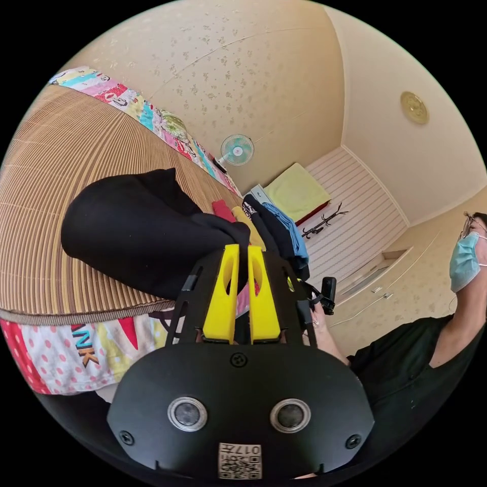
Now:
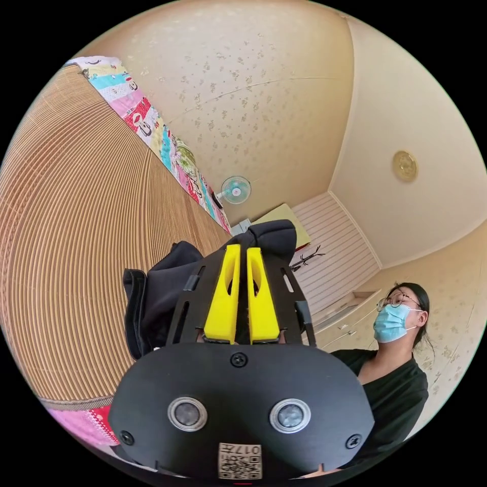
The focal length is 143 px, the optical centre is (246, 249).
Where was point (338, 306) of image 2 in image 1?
[366, 270]
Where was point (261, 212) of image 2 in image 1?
[272, 175]
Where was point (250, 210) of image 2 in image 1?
[260, 174]
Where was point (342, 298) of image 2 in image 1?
[370, 261]
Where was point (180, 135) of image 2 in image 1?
[164, 106]
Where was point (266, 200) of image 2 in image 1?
[275, 161]
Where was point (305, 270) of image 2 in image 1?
[328, 232]
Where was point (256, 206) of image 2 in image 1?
[266, 169]
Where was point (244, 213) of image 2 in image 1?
[253, 179]
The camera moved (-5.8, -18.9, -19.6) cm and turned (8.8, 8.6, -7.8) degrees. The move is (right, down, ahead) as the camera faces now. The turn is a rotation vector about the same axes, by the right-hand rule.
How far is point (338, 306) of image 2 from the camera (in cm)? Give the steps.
Match in image 1: (366, 270)
Lens distortion: too large to triangulate
Depth ≈ 273.5 cm
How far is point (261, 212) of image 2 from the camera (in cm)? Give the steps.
Match in image 1: (272, 175)
Lens distortion: too large to triangulate
Depth ≈ 314.6 cm
